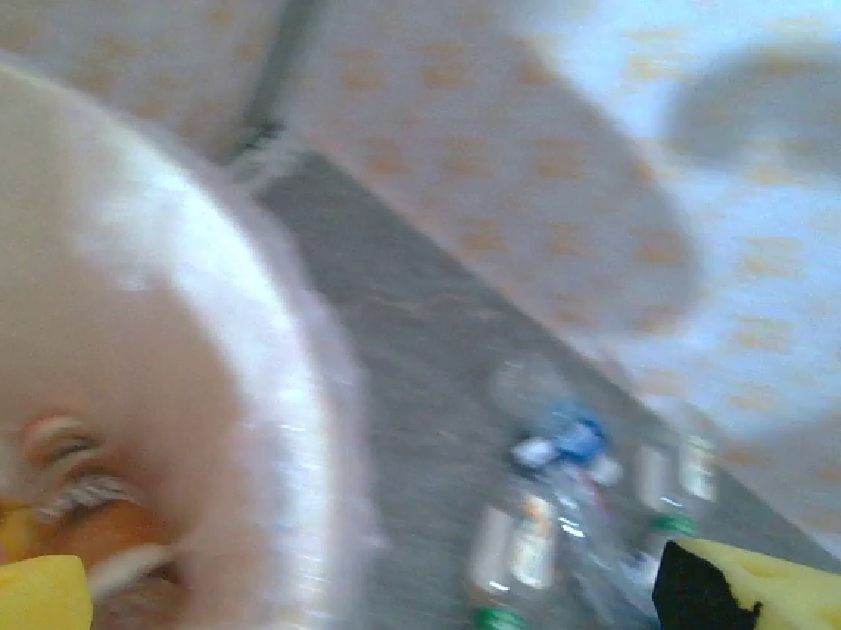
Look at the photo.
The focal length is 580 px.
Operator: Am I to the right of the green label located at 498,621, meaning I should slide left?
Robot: Nope
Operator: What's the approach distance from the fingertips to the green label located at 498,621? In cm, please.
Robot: 25.1 cm
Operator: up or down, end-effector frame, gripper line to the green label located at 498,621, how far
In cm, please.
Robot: 31.7 cm down
